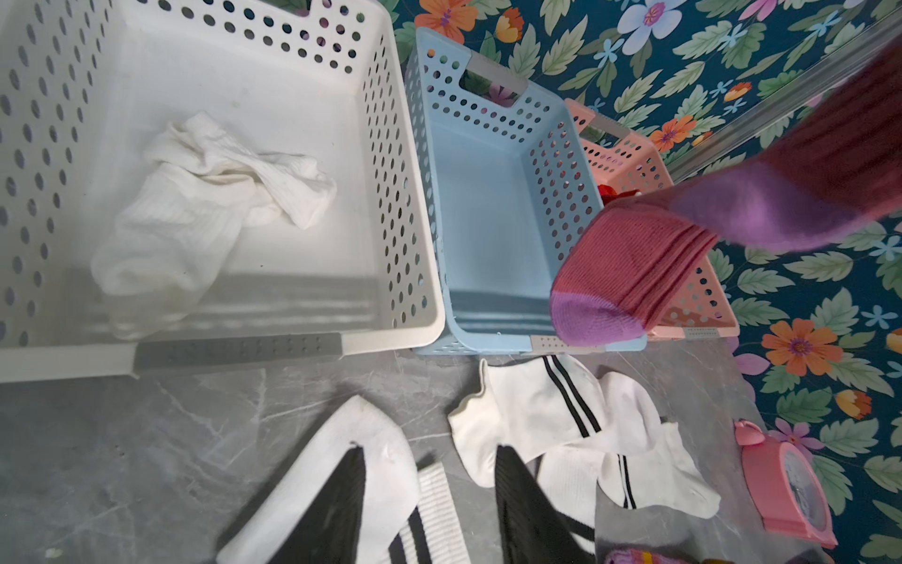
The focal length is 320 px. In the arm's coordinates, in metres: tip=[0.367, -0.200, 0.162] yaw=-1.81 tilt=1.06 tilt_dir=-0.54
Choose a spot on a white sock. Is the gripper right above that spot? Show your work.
White sock: at (358, 426)
Going straight down, the gripper lands at: (332, 469)
Error right in the image ≈ 0.009 m
Error up in the image ≈ 0.024 m
Image right, in the arm's axes = (cos(yaw), sin(yaw)) = (cos(-1.81), sin(-1.81)) = (-0.237, -0.972)
Image up, in the arm's axes = (-sin(yaw), cos(yaw)) = (0.972, -0.237)
Move = error right × image right + error up × image up = 0.009 × (-0.237, -0.972) + 0.024 × (0.972, -0.237) = (0.021, -0.014) m
New position = tip + move = (0.367, -0.200) + (0.021, -0.014) = (0.388, -0.214) m
Length of the move = √(0.021² + (-0.014)²) = 0.025 m
Lined up (within 0.02 m)? 0.025 ≥ 0.02, so no
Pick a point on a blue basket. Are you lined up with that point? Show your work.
Blue basket: at (512, 192)
Going straight down, the gripper lands at: (332, 469)
Error right in the image ≈ 0.179 m
Error up in the image ≈ 0.297 m
Image right, in the arm's axes = (cos(yaw), sin(yaw)) = (cos(-1.81), sin(-1.81)) = (-0.237, -0.972)
Image up, in the arm's axes = (-sin(yaw), cos(yaw)) = (0.972, -0.237)
Move = error right × image right + error up × image up = 0.179 × (-0.237, -0.972) + 0.297 × (0.972, -0.237) = (0.246, -0.244) m
New position = tip + move = (0.367, -0.200) + (0.246, -0.244) = (0.613, -0.444) m
Length of the move = √(0.246² + (-0.244)²) = 0.346 m
Lined up (within 0.02 m)? 0.346 ≥ 0.02, so no
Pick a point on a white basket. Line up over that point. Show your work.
White basket: at (111, 67)
Going straight down, the gripper lands at: (332, 469)
Error right in the image ≈ -0.200 m
Error up in the image ≈ 0.237 m
Image right, in the arm's axes = (cos(yaw), sin(yaw)) = (cos(-1.81), sin(-1.81)) = (-0.237, -0.972)
Image up, in the arm's axes = (-sin(yaw), cos(yaw)) = (0.972, -0.237)
Move = error right × image right + error up × image up = -0.200 × (-0.237, -0.972) + 0.237 × (0.972, -0.237) = (0.278, 0.138) m
New position = tip + move = (0.367, -0.200) + (0.278, 0.138) = (0.645, -0.062) m
Length of the move = √(0.278² + 0.138²) = 0.310 m
Lined up to begin with (within 0.02 m)? 0.310 ≥ 0.02, so no
